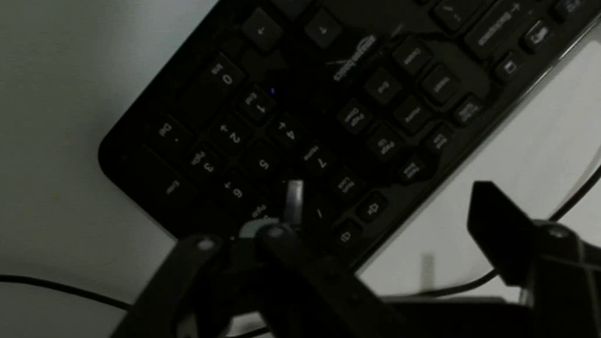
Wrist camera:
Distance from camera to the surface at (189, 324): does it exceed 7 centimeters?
Yes
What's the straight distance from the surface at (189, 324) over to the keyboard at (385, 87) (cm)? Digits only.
14.2
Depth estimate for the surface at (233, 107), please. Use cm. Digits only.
20.1
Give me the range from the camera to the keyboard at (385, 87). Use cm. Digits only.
19.7
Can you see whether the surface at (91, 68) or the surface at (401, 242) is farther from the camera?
surface at (401, 242)
